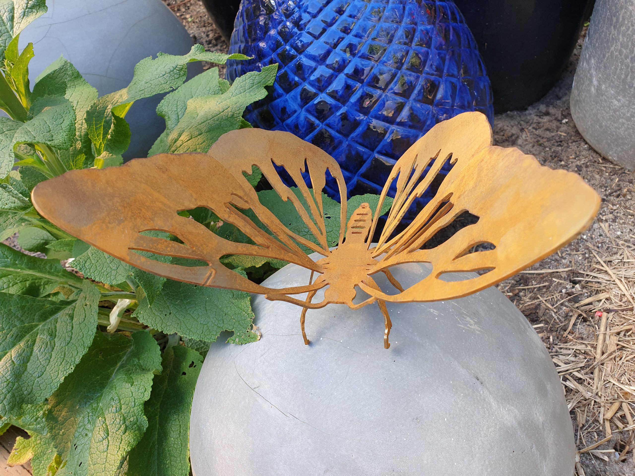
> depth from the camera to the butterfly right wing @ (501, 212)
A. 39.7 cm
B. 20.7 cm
A.
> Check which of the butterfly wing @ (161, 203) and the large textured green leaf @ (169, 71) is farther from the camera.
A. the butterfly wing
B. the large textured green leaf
B.
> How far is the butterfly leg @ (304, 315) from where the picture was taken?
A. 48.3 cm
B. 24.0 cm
A.
